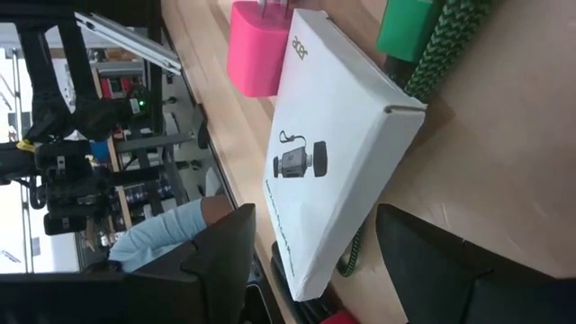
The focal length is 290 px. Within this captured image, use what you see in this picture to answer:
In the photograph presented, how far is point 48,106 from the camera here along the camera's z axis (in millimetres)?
514

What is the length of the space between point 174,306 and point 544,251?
0.322 feet

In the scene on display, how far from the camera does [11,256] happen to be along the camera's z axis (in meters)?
2.95

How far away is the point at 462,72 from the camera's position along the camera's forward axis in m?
0.09

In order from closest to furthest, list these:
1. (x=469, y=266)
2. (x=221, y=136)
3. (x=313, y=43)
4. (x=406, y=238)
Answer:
1. (x=469, y=266)
2. (x=406, y=238)
3. (x=313, y=43)
4. (x=221, y=136)

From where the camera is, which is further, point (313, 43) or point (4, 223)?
point (4, 223)

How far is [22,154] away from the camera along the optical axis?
0.49 metres

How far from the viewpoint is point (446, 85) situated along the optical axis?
0.316ft

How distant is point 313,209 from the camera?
123mm

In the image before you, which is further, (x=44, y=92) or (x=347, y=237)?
(x=44, y=92)

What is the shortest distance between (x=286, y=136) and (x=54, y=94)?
22.86 inches

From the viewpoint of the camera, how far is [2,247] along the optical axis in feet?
9.70

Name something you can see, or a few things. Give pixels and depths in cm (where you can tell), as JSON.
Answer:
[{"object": "light blue sleeve", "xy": [171, 236]}, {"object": "green braided cord", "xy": [444, 42]}, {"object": "white box", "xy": [333, 171], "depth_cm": 10.3}]

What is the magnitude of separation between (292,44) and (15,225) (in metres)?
4.20

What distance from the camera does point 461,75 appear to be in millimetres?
92

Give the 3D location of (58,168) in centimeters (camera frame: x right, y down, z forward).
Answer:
(-37.4, 0.7, 46.7)

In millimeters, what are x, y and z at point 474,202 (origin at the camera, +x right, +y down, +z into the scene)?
(62, 13, 96)

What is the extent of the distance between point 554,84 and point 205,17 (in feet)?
0.91
